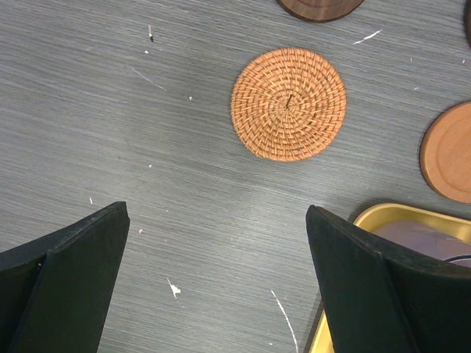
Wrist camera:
<question>Laying a cloth over one half of the frame, left or right, which half leaves the part of the yellow tray at column 381, row 214 covered?</question>
<answer>right</answer>
<question>If you cut the photo in half but wanted to keep the part of the yellow tray at column 381, row 214, which half would you throw away, left or right?</question>
<answer>left</answer>
